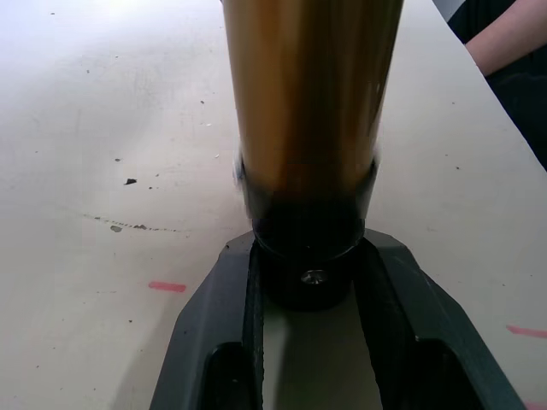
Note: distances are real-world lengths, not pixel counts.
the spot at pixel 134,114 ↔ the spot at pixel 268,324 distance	5.2 inches
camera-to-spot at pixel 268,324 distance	3.5 inches
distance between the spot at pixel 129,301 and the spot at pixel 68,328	0.7 inches
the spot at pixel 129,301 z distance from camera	3.8 inches
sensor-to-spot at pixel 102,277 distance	4.0 inches
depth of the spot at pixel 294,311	3.6 inches
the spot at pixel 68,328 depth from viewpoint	3.6 inches
